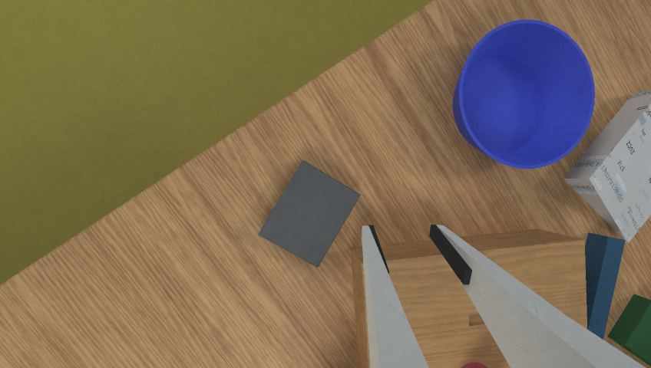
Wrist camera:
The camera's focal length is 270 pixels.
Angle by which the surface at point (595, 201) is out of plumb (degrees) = 0
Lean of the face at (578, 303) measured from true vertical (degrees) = 90
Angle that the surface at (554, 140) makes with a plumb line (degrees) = 24
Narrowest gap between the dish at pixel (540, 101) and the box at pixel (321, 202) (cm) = 10.1
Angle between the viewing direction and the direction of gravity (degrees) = 6
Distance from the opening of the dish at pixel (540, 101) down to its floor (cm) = 3.0
